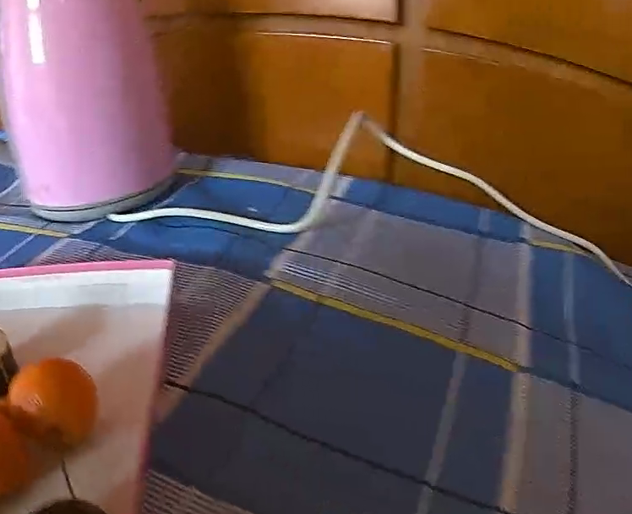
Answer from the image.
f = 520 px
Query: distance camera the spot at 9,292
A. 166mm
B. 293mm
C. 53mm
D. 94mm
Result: B
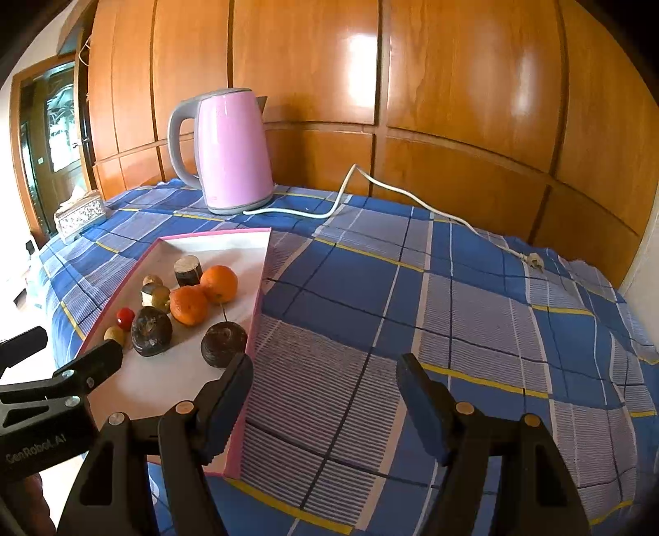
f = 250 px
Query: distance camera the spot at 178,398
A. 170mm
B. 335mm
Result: A
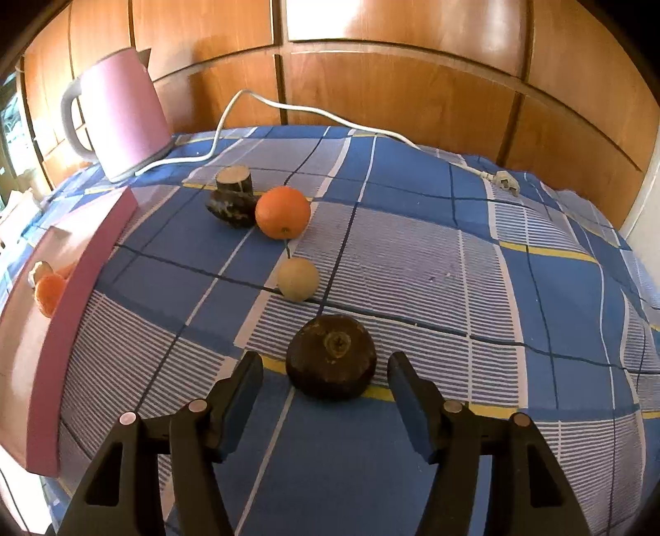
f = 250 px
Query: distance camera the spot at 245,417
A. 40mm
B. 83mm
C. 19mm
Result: B
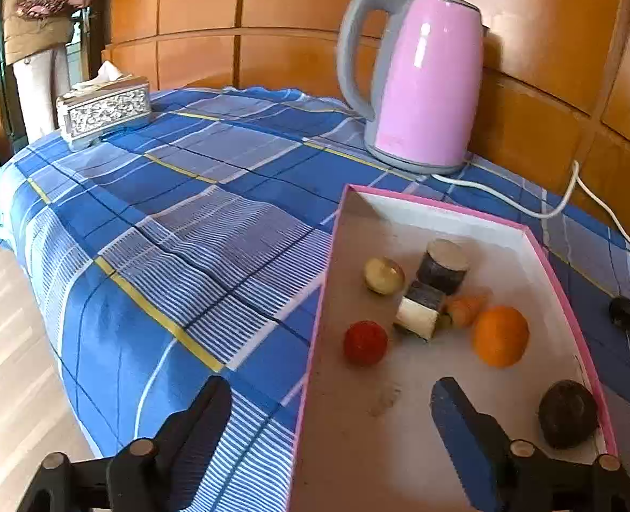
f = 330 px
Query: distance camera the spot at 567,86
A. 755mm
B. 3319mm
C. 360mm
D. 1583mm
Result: C
